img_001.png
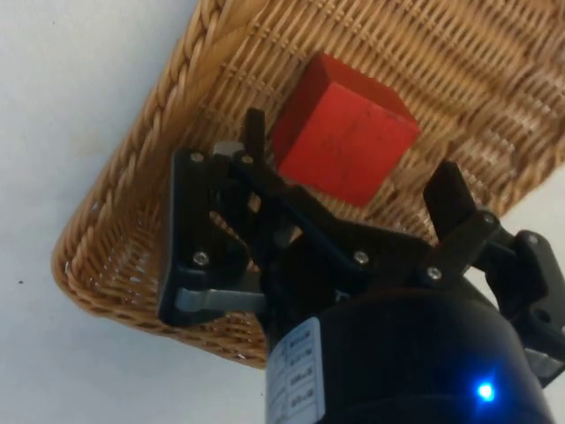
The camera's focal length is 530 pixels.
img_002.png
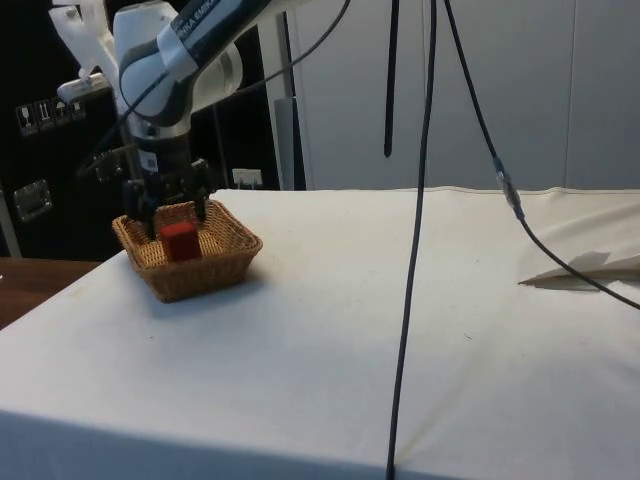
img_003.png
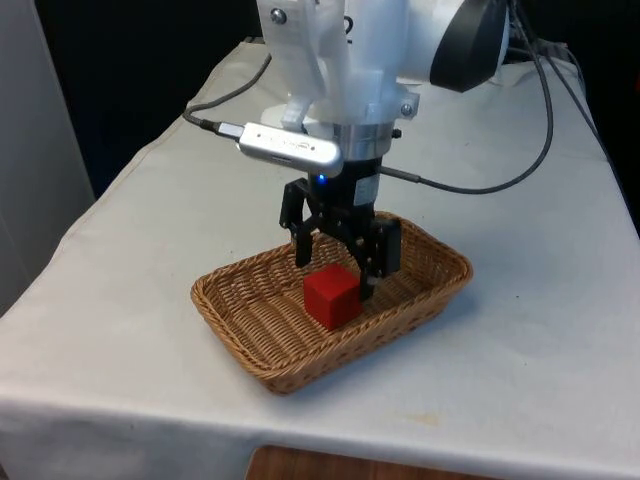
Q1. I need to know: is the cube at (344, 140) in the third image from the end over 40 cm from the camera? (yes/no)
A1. no

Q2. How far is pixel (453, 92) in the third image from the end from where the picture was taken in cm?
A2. 29.1 cm

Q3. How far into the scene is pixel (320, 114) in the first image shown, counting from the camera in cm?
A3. 23.0 cm

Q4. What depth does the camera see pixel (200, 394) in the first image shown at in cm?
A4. 43.8 cm

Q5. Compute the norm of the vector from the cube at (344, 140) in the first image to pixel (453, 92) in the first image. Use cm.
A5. 9.0 cm

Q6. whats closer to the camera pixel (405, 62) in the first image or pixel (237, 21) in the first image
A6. pixel (237, 21) in the first image

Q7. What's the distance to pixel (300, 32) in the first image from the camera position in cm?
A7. 26.6 cm

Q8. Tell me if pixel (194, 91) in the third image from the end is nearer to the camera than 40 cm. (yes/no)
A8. yes

